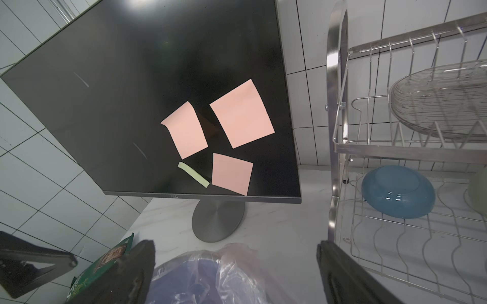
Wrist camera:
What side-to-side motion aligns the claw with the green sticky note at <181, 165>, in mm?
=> 122 mm to the left
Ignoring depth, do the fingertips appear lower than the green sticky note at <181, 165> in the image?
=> yes
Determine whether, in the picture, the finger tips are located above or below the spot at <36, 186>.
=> below
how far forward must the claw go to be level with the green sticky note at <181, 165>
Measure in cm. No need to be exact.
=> 25 cm
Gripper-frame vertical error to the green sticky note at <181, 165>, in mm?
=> 99 mm down
